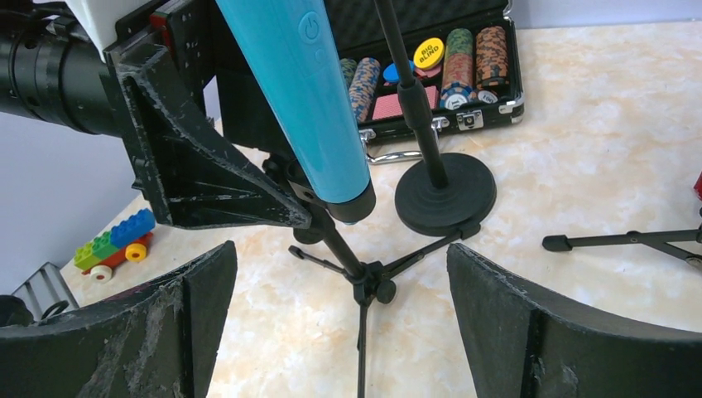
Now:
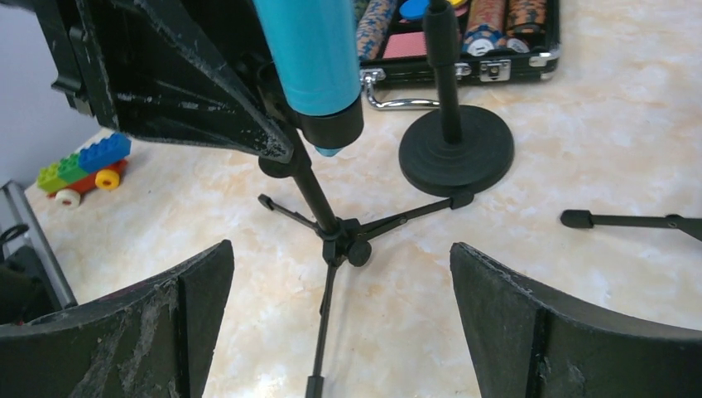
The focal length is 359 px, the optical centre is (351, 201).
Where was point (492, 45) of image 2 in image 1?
[465, 98]
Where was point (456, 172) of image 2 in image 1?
[447, 213]
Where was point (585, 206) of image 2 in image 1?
[563, 231]
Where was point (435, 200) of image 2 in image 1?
[433, 240]
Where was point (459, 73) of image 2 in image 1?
[439, 126]
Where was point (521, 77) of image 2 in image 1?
[494, 123]
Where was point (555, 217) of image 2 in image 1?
[539, 244]
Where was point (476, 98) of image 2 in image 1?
[457, 145]
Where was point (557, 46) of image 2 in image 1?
[520, 94]
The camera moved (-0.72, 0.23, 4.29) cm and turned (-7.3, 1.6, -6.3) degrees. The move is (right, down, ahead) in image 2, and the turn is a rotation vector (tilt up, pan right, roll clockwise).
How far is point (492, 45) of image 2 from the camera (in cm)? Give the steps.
Same point in image 1: (465, 98)
Lens distortion: small
Without the rotation = (465, 98) rotated by (7.3, -1.6, 6.3) degrees = (472, 61)
Shift in x = 472 - 492 = -20 px
Pixels from centre = 472 - 351 = 121 px
Depth = (focal length * move right - pixels from centre * move ahead) / shift = (359 * (-0.72) - 121 * 4.29) / (-20) = (-258.48 - 519.09) / (-20) = -777.57 / (-20) = 38.9 cm
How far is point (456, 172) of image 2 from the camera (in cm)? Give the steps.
Same point in image 1: (447, 213)
Lens distortion: small
Without the rotation = (447, 213) rotated by (7.3, -1.6, 6.3) degrees = (437, 177)
Shift in x = 437 - 456 = -19 px
Pixels from centre = 437 - 351 = 86 px
Depth = (focal length * move right - pixels from centre * move ahead) / shift = (359 * (-0.72) - 86 * 4.29) / (-19) = (-258.48 - 368.94) / (-19) = -627.42 / (-19) = 33.0 cm
